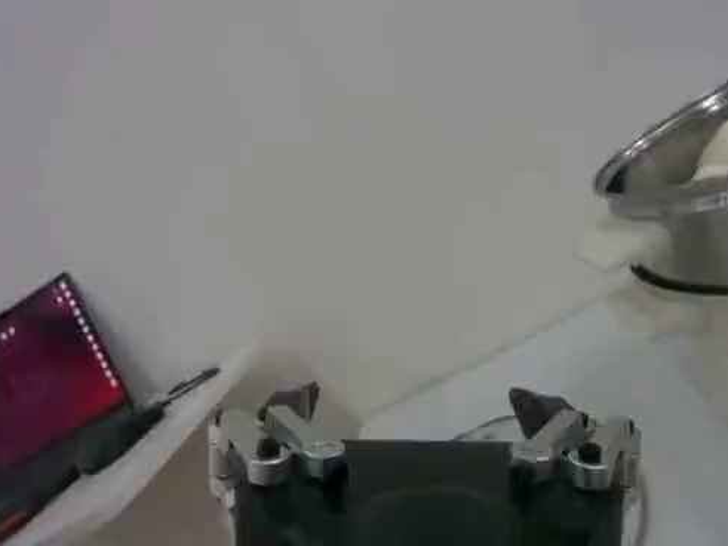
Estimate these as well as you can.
Question: Say which is more distant from the camera: the laptop near (15,379) or pixel (670,198).
(A) pixel (670,198) (B) the laptop near (15,379)
Answer: (B)

Question: What's the camera depth reading for pixel (402,402)?
(A) 0.390 m (B) 0.276 m (C) 0.551 m (D) 0.779 m
Answer: (D)

Question: Which is closer to where the photo was taken from, pixel (715,450) or pixel (571,120)?
(A) pixel (571,120) (B) pixel (715,450)
Answer: (B)

Question: Range to pixel (177,95)?
(A) 2.774 m (B) 0.719 m (C) 1.769 m (D) 1.128 m
Answer: (B)

Question: Next, the distance between pixel (670,198) and the laptop near (15,379).
(A) 0.610 m (B) 0.375 m (C) 1.612 m (D) 0.992 m
Answer: (D)

Question: Where along the depth axis is pixel (146,46), counting from the camera?
(A) 0.375 m (B) 0.105 m (C) 0.198 m (D) 0.709 m
Answer: (D)

